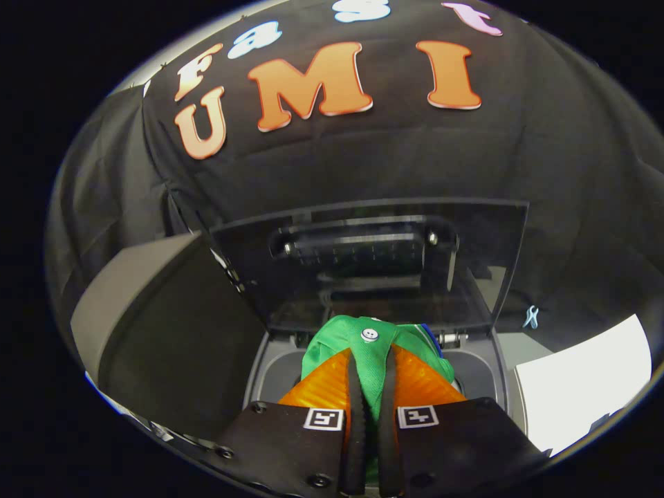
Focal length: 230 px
Which one is more distant from the lens: the open-lidded washing machine at (269, 373) or the square marker tag at (324, 418)? The open-lidded washing machine
Which object lies further away from the lens, the spot at (241, 193) or the spot at (328, 132)? The spot at (241, 193)
Need depth of the spot at (340, 122) from the camera. No need to be exact. Don't use digits. Five hundred sixty-six millimetres
farther from camera: the spot at (434, 386) than the spot at (527, 337)? (yes/no) No
Distance, the open-lidded washing machine at (269, 373) to the square marker tag at (324, 418)? No need to be exact. Don't use digits. Two hundred fifty-two millimetres
